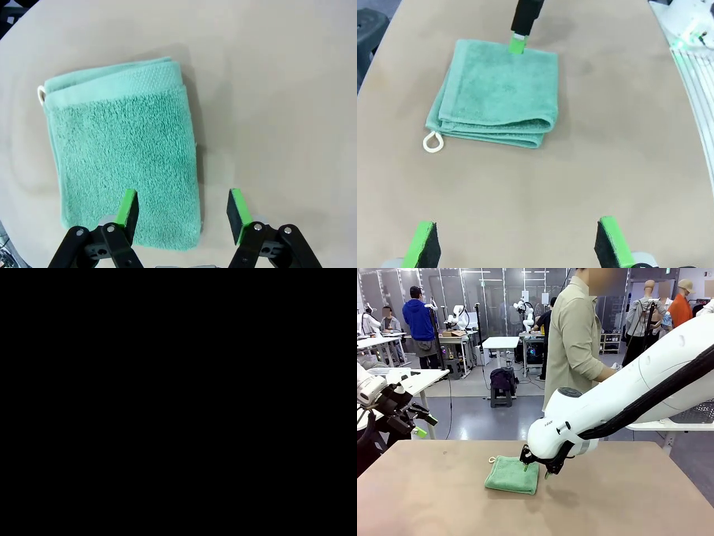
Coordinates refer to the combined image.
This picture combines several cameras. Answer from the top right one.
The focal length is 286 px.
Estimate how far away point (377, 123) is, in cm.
40.9
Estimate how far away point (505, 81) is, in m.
0.434
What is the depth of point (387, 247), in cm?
32.7
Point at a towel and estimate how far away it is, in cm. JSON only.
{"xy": [495, 95], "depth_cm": 43.3}
